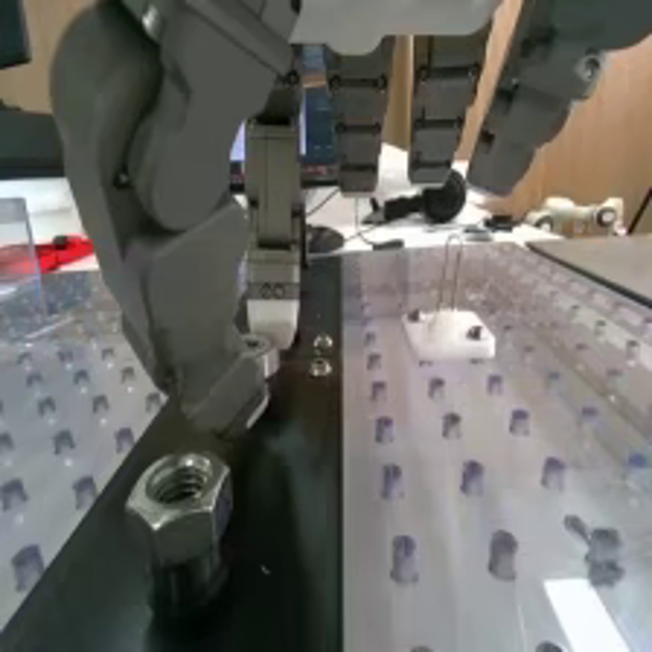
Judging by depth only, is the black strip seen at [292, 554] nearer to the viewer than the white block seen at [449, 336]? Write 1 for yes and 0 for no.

1

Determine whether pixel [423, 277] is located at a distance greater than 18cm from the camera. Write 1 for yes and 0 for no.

1

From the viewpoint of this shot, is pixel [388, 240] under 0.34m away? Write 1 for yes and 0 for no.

0

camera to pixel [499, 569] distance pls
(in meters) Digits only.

0.092

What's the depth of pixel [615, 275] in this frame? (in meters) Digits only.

0.289

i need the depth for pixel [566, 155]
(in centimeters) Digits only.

245.5

